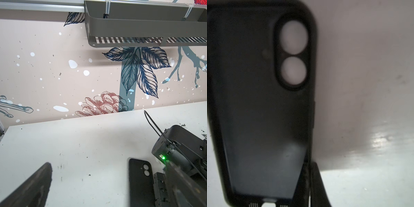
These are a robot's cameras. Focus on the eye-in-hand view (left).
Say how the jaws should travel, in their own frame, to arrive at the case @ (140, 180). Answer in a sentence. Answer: Travel 10.3 centimetres to the right, 27.2 centimetres down and 15.0 centimetres forward.
